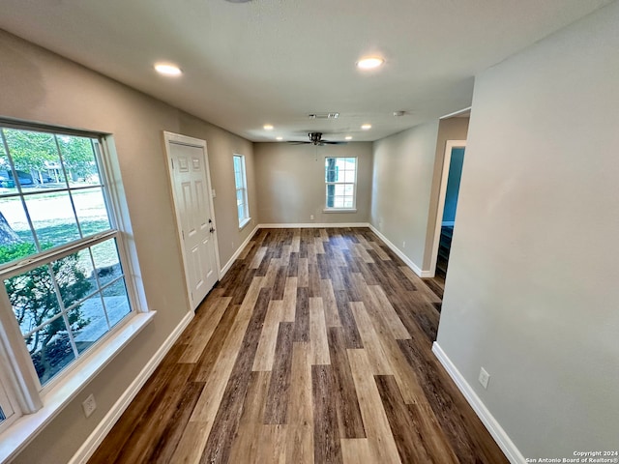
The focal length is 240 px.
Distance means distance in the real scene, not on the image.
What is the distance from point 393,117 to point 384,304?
2413 millimetres

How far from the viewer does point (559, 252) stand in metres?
1.11

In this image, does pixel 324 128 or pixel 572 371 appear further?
pixel 324 128

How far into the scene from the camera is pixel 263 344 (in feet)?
7.68

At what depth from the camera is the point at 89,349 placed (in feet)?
5.10

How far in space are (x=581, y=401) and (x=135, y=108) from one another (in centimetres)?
324

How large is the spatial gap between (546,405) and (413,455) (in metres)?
0.78

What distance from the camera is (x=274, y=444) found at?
1487 mm

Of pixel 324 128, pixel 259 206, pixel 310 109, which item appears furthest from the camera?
pixel 259 206

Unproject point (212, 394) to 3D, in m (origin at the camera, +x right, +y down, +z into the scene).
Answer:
(-0.75, 1.26, 1.82)

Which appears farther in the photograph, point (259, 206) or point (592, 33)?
point (259, 206)

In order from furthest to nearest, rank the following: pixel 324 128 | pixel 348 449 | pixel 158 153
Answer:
1. pixel 324 128
2. pixel 158 153
3. pixel 348 449

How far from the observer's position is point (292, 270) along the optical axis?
4043 mm

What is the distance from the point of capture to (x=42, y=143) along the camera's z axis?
1290 mm

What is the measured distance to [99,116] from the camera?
1550mm

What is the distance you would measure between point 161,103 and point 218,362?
246 centimetres

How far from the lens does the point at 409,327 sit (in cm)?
258

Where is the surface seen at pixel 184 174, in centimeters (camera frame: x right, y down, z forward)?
(-141, -65, 264)

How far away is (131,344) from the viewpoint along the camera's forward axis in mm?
1791

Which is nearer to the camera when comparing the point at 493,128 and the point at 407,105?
the point at 493,128

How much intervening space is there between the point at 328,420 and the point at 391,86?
98.6 inches

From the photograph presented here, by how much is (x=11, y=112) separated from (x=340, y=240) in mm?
5042

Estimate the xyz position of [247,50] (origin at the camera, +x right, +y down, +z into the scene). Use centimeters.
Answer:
(-33, -96, 125)
